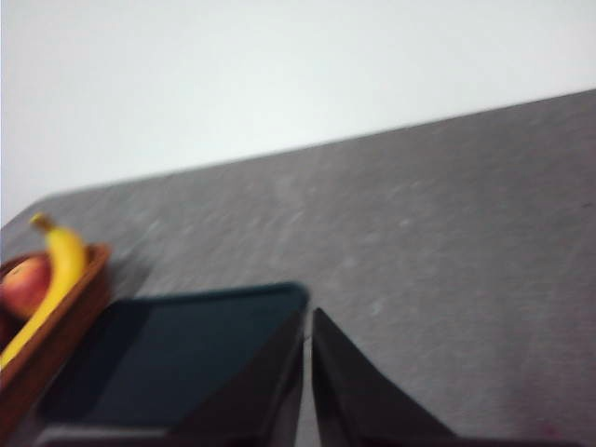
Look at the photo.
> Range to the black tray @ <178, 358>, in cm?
42.8 centimetres
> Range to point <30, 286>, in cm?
50.5 centimetres
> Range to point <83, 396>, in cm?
42.4 centimetres
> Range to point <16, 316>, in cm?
51.7 centimetres
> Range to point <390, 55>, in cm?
65.3 centimetres
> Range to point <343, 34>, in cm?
64.9 centimetres
